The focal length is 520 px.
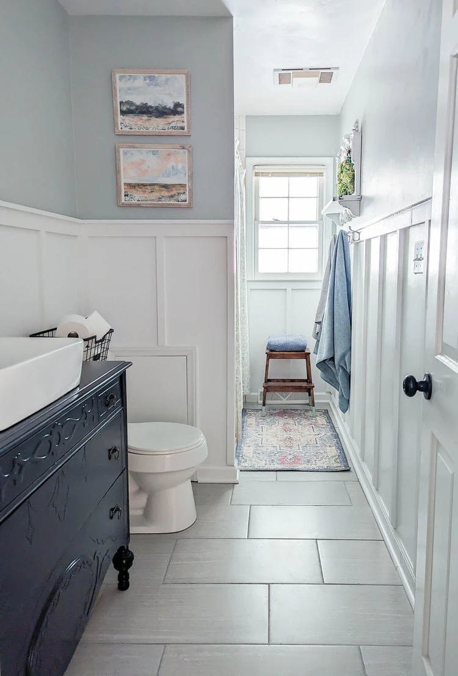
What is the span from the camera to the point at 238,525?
2.53 metres

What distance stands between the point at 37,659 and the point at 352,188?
286 centimetres

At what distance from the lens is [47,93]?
243 centimetres

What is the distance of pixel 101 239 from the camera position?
9.49ft

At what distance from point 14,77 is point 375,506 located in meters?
2.52

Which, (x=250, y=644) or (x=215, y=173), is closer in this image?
(x=250, y=644)

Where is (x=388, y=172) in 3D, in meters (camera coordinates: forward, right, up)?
(2.36, 0.73, 0.76)

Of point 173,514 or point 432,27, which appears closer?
point 432,27

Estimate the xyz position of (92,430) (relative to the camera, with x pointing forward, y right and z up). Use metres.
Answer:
(1.59, -0.42, -0.28)

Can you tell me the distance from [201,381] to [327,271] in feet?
4.95

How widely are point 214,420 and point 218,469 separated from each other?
0.97 feet

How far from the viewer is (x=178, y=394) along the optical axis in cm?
299

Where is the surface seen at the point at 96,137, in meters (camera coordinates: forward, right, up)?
(2.82, -0.72, 1.09)

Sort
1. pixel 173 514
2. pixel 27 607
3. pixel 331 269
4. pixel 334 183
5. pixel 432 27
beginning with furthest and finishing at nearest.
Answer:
pixel 334 183 → pixel 331 269 → pixel 173 514 → pixel 432 27 → pixel 27 607

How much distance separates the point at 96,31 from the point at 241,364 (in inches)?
93.3

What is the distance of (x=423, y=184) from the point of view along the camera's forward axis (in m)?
1.79

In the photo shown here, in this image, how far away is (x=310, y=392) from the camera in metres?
4.43

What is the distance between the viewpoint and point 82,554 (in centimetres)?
151

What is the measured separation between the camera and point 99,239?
9.49 ft

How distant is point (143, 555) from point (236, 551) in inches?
16.1

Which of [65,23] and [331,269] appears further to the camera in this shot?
[331,269]

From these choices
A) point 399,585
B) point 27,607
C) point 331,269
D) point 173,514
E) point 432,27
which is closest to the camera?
point 27,607

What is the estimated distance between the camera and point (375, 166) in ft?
8.83
